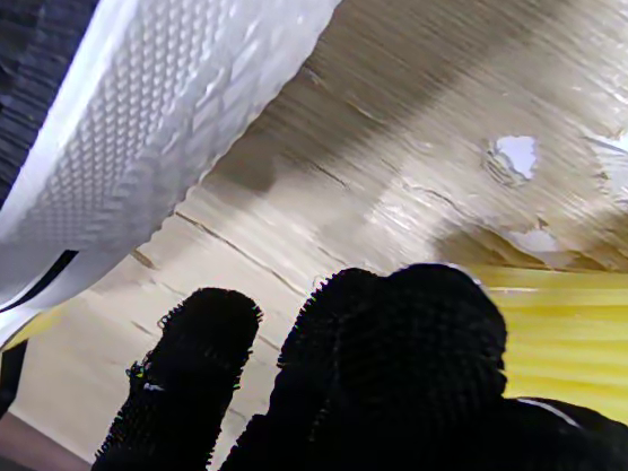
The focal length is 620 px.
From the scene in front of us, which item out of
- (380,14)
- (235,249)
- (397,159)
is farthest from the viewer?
(235,249)

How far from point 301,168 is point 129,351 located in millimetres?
150

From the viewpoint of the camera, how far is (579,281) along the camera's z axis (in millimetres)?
137

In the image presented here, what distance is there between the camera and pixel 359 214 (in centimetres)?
15.3

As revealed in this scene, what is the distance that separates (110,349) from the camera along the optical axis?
268 millimetres

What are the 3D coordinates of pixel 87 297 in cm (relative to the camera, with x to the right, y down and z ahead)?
(-9.2, 2.5, 24.0)

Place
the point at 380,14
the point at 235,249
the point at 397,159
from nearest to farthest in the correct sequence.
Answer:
1. the point at 380,14
2. the point at 397,159
3. the point at 235,249

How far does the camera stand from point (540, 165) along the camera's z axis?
0.128 metres

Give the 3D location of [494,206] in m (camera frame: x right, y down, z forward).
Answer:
(0.036, -0.006, 0.138)

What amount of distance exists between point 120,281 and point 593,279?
15.1 centimetres

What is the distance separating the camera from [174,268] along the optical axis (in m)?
0.201

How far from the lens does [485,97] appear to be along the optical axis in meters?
0.122

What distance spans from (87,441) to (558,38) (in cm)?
37.3

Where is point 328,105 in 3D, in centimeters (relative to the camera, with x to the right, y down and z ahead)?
(0.2, -2.7, 13.4)

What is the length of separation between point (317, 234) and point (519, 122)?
0.057 meters

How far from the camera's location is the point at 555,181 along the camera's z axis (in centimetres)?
13.0

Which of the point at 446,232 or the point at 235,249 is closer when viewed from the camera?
the point at 446,232

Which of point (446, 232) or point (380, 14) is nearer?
point (380, 14)

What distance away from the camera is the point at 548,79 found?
0.381ft

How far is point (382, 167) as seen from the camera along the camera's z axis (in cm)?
14.1

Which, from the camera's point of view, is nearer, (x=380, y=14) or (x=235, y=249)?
(x=380, y=14)

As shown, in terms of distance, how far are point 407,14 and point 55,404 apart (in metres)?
0.334

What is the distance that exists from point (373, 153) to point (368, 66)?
0.021 m
